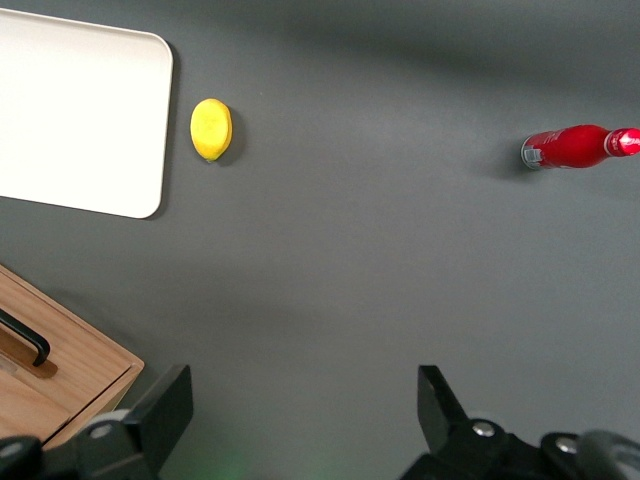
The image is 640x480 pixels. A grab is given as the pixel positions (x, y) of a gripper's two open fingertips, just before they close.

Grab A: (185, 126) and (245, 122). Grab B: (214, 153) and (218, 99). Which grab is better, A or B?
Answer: A

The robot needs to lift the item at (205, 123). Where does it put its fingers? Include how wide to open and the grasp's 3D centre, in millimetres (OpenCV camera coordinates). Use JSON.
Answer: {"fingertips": [[186, 130], [244, 134]], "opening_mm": 87, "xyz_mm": [-162, -161, 573]}

